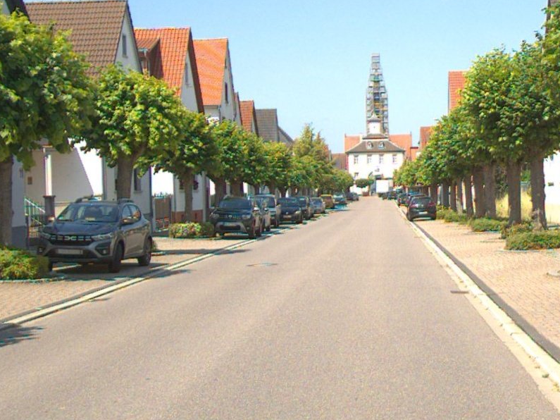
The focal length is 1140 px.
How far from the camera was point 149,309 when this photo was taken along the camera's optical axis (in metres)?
16.6

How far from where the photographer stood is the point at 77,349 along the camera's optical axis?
12297mm

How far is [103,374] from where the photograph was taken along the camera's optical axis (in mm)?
10321

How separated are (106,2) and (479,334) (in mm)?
38754

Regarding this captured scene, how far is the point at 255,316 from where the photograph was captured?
14.6m

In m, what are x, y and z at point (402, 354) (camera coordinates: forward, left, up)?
(10.79, -1.17, -1.32)

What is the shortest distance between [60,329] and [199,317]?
172 cm

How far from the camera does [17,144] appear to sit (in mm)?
23239

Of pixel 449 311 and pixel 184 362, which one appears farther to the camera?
pixel 449 311

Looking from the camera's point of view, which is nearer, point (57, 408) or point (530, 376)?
point (57, 408)

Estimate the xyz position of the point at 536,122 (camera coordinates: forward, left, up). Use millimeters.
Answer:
(27608, -6322, 2060)

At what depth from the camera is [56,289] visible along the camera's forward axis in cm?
2075

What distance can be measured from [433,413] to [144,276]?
1663 centimetres

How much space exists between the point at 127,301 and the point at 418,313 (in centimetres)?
531

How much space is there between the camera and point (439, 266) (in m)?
24.2

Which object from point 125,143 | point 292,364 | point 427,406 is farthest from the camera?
point 125,143

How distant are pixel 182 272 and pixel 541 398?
54.4 feet

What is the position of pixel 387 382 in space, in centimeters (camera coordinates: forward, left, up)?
(939, -89, -136)

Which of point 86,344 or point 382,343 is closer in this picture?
point 382,343

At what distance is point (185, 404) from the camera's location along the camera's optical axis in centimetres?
859

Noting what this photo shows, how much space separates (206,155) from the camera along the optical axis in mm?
44421

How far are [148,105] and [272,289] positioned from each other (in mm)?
15342

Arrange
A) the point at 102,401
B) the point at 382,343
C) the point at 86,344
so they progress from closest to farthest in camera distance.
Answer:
the point at 102,401
the point at 382,343
the point at 86,344
